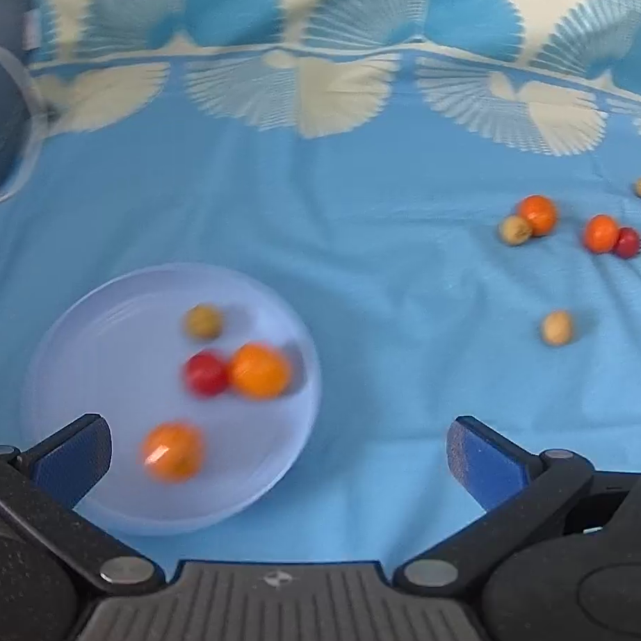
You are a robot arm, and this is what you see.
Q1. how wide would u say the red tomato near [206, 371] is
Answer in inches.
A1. 1.1 inches.

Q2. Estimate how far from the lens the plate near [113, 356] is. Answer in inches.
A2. 14.2 inches.

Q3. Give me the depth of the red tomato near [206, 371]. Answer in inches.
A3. 13.3 inches.

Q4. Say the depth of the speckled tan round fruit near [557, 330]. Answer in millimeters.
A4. 365 millimeters.

